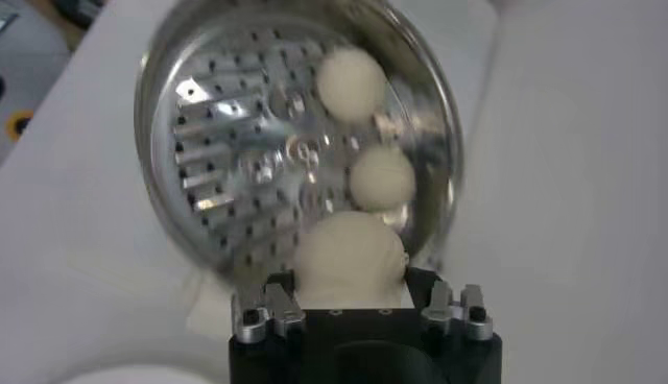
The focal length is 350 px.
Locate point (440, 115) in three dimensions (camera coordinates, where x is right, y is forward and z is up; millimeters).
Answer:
(104, 349, 81)

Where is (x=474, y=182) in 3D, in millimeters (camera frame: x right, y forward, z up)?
(252, 639, 26)

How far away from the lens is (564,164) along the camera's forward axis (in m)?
0.506

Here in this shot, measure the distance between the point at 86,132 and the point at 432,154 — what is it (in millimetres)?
393

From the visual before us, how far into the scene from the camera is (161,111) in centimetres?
28.9

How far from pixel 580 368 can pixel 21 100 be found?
1.144 m

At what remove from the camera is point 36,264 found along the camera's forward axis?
36.6cm

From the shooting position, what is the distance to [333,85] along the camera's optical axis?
34.0 cm

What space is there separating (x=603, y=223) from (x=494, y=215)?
171 millimetres

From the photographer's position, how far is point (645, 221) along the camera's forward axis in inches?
15.20

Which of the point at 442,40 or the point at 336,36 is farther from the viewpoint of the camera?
the point at 442,40

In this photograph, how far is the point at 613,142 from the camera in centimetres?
45.6

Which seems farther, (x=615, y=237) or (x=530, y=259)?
(x=530, y=259)

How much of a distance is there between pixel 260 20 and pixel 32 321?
1.284 ft

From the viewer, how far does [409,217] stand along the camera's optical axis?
34.3 cm

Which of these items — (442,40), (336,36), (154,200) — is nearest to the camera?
(154,200)

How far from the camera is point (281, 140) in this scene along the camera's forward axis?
0.342m

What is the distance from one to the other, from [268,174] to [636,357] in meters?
0.405

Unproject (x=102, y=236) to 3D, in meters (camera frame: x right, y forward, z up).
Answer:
(-0.270, 0.394, -0.046)

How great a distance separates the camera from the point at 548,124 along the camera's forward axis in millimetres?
564

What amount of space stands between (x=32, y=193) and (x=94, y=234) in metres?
0.073

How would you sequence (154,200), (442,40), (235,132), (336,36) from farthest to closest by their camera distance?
(442,40), (336,36), (235,132), (154,200)

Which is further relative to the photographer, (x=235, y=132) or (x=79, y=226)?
(x=79, y=226)
